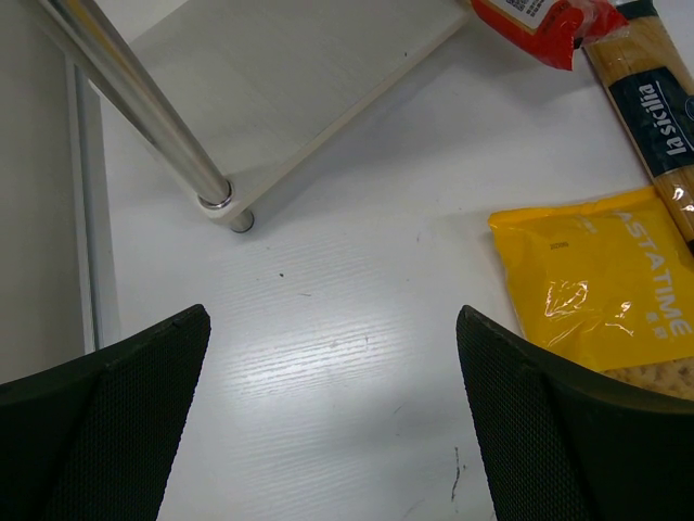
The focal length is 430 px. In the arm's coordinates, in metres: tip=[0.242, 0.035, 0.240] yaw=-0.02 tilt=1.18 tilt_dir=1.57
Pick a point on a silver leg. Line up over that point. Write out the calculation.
Silver leg: at (78, 26)
Spot straight below the gripper: (358, 362)
Gap right in the image ≈ -0.103 m
Gap up in the image ≈ 0.116 m
Image right, in the arm's axes = (cos(yaw), sin(yaw)) = (cos(-0.02), sin(-0.02)) = (1.000, -0.020)
Image up, in the arm's axes = (-sin(yaw), cos(yaw)) = (0.020, 1.000)
Move = gap right × image right + gap up × image up = -0.103 × (1.000, -0.020) + 0.116 × (0.020, 1.000) = (-0.101, 0.118) m
Target = tip + move = (0.242, 0.035) + (-0.101, 0.118) = (0.141, 0.153) m
Length of the move = √((-0.101)² + 0.118²) = 0.155 m
Already lined up (within 0.02 m)? 0.155 ≥ 0.02, so no
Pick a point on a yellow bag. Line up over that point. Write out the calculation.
Yellow bag: at (601, 271)
Spot straight below the gripper: (358, 362)
Gap right in the image ≈ 0.192 m
Gap up in the image ≈ 0.065 m
Image right, in the arm's axes = (cos(yaw), sin(yaw)) = (cos(-0.02), sin(-0.02)) = (1.000, -0.020)
Image up, in the arm's axes = (-sin(yaw), cos(yaw)) = (0.020, 1.000)
Move = gap right × image right + gap up × image up = 0.192 × (1.000, -0.020) + 0.065 × (0.020, 1.000) = (0.193, 0.061) m
Target = tip + move = (0.242, 0.035) + (0.193, 0.061) = (0.435, 0.096) m
Length of the move = √(0.193² + 0.061²) = 0.202 m
Already lined up (within 0.02 m)? 0.202 ≥ 0.02, so no
